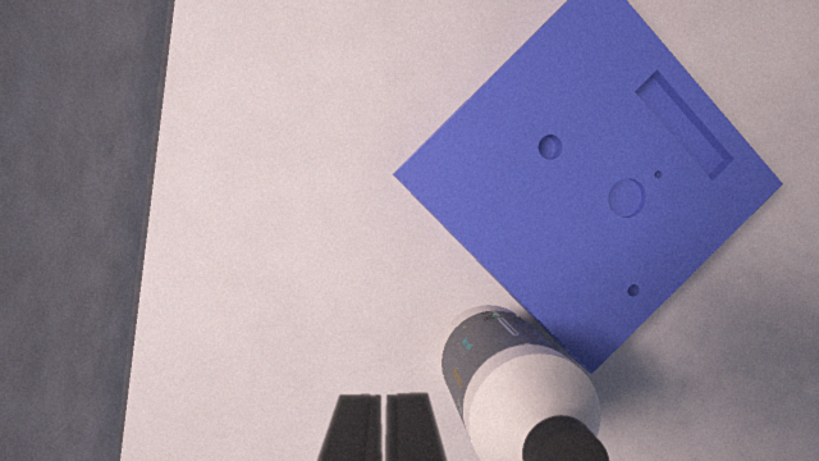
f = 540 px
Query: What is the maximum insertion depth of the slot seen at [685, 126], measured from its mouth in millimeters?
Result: 9
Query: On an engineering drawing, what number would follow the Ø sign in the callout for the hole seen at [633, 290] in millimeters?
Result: 7
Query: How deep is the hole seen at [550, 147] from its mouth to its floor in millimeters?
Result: 11
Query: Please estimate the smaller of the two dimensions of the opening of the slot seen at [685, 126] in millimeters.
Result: 18
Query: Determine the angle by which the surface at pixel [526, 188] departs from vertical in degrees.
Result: 90
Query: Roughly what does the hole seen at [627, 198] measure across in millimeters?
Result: 22
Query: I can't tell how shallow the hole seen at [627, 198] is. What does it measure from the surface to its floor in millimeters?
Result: 5
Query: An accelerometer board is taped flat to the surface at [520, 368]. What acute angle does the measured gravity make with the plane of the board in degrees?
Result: 33
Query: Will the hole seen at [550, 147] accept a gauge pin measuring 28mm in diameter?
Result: No.
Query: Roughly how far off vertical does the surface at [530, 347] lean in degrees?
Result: 0
